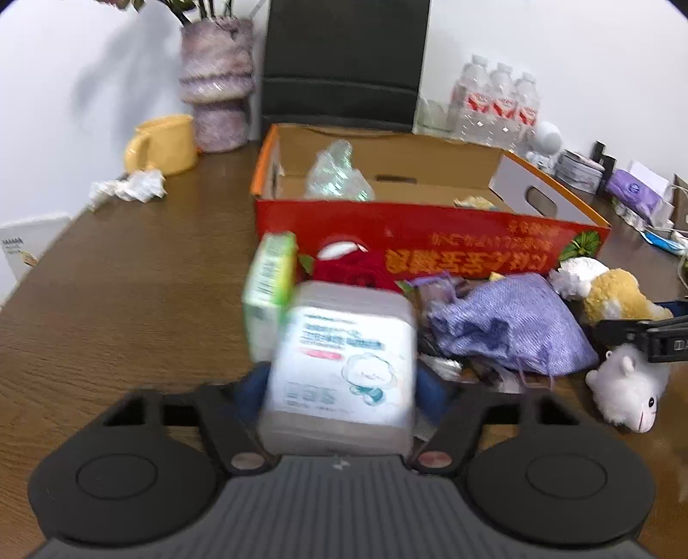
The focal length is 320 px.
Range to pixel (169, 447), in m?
0.058 m or so.
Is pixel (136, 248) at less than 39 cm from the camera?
yep
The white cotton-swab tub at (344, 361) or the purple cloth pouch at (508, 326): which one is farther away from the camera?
The purple cloth pouch lies farther out.
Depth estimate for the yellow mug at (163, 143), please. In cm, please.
It's 36.7 cm away.
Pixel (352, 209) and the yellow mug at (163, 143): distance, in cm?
approx 34.9 cm
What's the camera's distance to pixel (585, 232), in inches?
Its depth is about 8.9 in.
